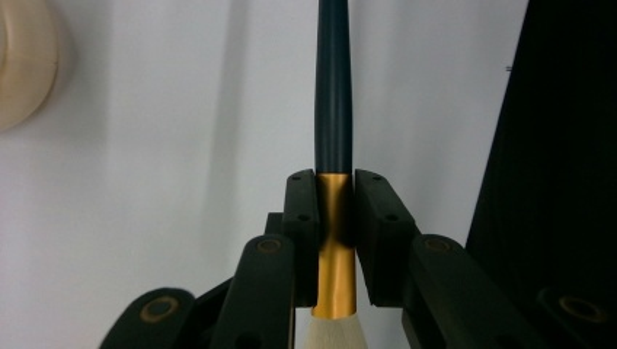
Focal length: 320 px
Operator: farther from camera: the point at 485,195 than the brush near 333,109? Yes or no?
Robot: Yes
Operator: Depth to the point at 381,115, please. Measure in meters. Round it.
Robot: Approximately 0.19 meters
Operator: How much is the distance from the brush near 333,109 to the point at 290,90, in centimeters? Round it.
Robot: Approximately 11 centimeters
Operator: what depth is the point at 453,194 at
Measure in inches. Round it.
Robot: Approximately 8 inches
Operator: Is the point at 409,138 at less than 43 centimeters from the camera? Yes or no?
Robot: Yes
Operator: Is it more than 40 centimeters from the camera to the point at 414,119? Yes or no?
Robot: No
